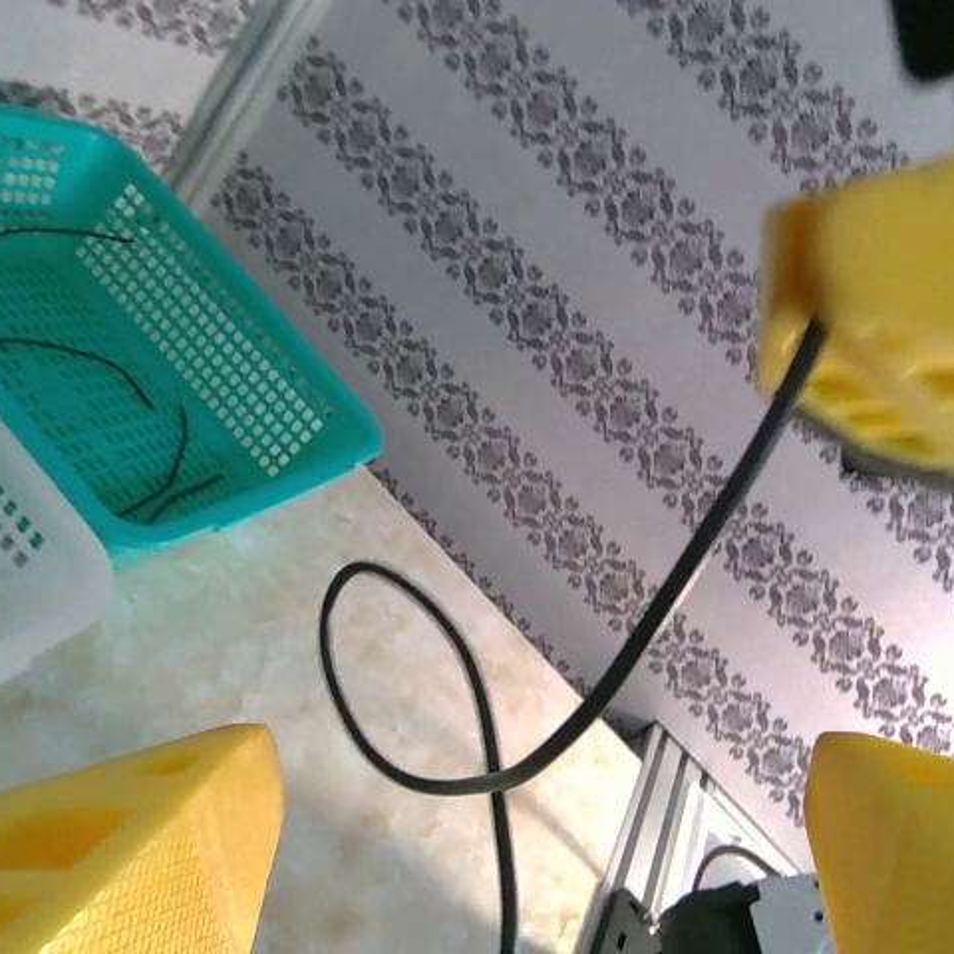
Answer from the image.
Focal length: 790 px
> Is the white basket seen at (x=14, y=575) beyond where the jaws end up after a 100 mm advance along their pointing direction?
Yes.
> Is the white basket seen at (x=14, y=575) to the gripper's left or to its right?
Going by the photo, left.
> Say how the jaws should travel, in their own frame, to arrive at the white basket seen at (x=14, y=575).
It's 255 mm to the left, 132 mm down and 245 mm forward in the gripper's frame.
